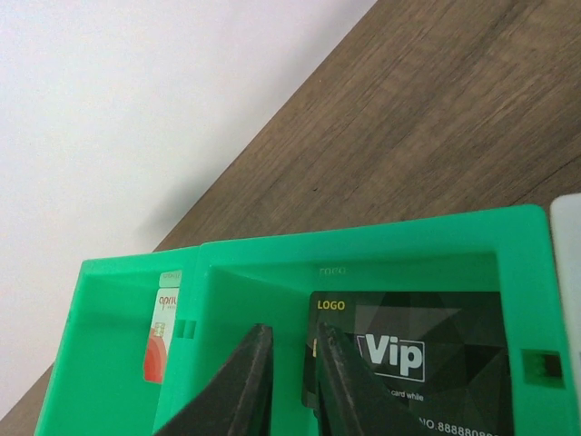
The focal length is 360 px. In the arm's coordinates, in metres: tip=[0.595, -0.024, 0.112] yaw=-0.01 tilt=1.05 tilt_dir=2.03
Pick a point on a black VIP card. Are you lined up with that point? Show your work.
Black VIP card: pixel (434, 345)
Going straight down, the gripper lands at: (398, 360)
Offset right in the image ≈ 0.016 m
Offset up in the image ≈ 0.005 m
Image right, in the arm's axes = (cos(yaw), sin(yaw)) = (cos(-0.01), sin(-0.01)) = (1.000, -0.010)
Image up, in the arm's axes = (-sin(yaw), cos(yaw)) = (0.010, 1.000)
Move = offset right × image right + offset up × image up = 0.016 × (1.000, -0.010) + 0.005 × (0.010, 1.000) = (0.016, 0.005) m
Target = tip + move = (0.595, -0.024) + (0.016, 0.005) = (0.611, -0.019) m
Distance to move = √(0.016² + 0.005²) = 0.017 m
Lined up (within 0.02 m)? 0.017 < 0.02, so yes
